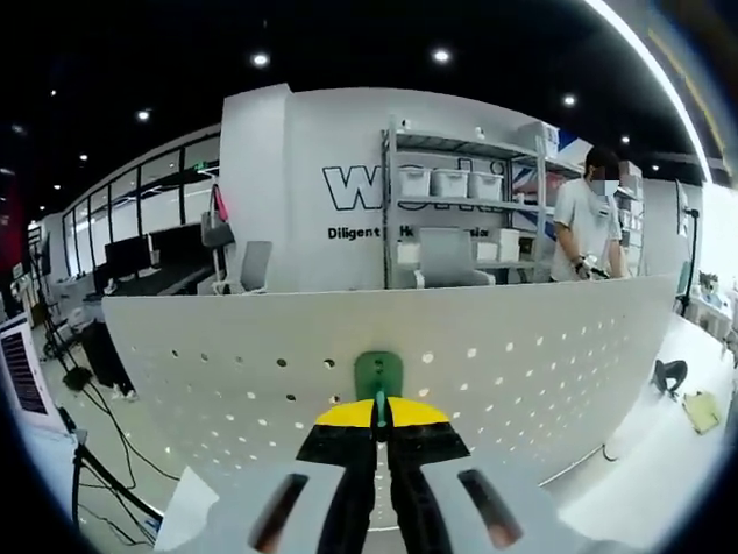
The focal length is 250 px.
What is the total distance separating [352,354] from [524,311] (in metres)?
0.098

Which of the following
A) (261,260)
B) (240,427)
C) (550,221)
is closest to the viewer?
(240,427)

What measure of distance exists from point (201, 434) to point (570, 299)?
295 millimetres

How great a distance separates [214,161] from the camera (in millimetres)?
2564

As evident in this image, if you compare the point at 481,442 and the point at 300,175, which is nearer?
the point at 481,442

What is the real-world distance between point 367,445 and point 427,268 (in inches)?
80.37

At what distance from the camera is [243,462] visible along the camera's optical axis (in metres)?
0.148

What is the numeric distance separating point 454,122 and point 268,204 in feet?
7.047

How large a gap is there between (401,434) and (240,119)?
2742 mm

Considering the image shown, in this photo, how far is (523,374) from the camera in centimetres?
13.1

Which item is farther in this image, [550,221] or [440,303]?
[550,221]

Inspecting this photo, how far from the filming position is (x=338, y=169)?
7.565ft

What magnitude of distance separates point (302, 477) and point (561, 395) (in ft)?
0.700

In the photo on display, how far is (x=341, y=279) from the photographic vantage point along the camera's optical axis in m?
2.622

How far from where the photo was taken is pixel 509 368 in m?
0.129

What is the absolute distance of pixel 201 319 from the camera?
109mm

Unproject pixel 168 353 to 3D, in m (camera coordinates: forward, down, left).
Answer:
(0.114, 0.048, 0.131)

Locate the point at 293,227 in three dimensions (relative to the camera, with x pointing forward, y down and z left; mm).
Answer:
(2440, -515, 779)

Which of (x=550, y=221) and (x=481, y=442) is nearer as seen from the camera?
(x=481, y=442)

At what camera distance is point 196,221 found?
2.610 meters

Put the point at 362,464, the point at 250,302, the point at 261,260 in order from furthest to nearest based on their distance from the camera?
1. the point at 261,260
2. the point at 250,302
3. the point at 362,464

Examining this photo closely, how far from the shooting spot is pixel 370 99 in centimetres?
211.1

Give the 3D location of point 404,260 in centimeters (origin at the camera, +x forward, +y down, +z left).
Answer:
(209.0, -14.5, -30.3)
